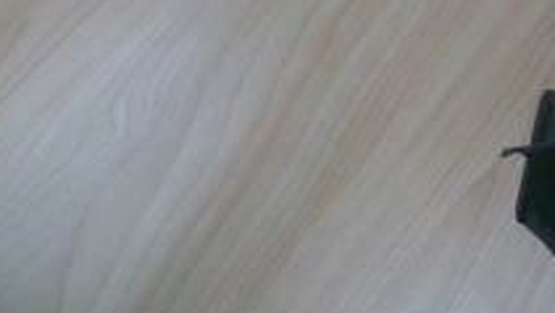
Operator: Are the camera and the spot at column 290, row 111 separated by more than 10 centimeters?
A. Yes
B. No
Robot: A.
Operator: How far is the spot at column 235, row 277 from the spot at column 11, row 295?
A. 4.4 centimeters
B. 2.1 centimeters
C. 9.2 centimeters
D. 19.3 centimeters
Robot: C.
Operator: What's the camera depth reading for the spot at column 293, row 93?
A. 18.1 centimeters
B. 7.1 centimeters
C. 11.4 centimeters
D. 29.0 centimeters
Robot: D.
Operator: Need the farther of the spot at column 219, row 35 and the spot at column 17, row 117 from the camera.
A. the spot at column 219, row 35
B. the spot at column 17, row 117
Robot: A.
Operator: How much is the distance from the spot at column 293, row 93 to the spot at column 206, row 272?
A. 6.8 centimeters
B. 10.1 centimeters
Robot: B.
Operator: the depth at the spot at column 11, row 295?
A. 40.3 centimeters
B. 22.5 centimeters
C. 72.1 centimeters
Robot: B.
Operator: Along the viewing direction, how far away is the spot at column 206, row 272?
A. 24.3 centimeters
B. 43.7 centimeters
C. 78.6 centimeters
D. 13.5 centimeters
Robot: A.
